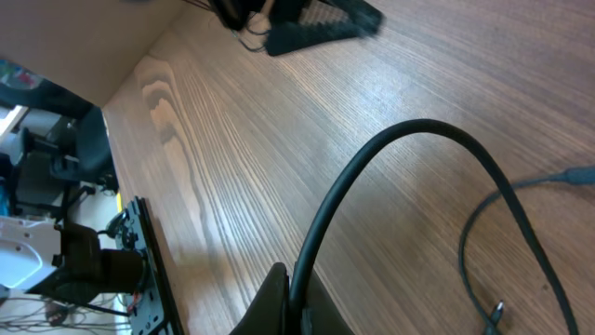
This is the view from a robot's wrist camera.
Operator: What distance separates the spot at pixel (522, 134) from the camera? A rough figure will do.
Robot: around 29 centimetres
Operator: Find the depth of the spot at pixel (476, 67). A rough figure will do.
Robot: around 33 centimetres
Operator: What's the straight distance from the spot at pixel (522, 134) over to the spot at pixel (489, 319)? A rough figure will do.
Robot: around 17 centimetres
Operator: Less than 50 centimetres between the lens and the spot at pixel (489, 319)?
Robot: yes
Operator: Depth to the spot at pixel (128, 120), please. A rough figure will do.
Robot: around 70 centimetres
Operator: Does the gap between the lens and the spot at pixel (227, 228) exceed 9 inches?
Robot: yes
